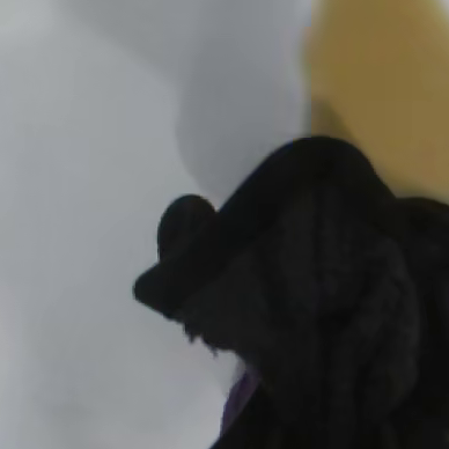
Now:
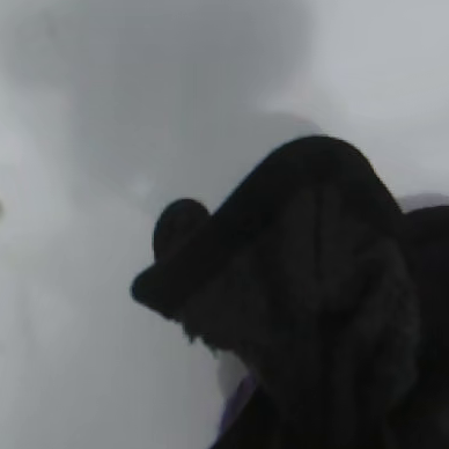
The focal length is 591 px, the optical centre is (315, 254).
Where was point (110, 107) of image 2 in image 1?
out of view
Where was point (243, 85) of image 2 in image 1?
out of view
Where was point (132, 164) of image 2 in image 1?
out of view
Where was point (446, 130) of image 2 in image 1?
out of view
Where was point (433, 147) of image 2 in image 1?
out of view
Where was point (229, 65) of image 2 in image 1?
out of view
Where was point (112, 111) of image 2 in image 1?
out of view
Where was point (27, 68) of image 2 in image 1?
out of view
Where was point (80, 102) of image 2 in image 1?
out of view
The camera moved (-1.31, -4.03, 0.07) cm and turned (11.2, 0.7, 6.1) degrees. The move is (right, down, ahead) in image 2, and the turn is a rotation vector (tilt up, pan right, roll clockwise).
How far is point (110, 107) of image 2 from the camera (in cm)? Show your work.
Same point in image 1: out of view, so can't triangulate
Estimated depth ~ 16.4 cm
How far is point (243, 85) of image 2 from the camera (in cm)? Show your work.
Same point in image 1: out of view, so can't triangulate
Estimated depth ~ 15.4 cm
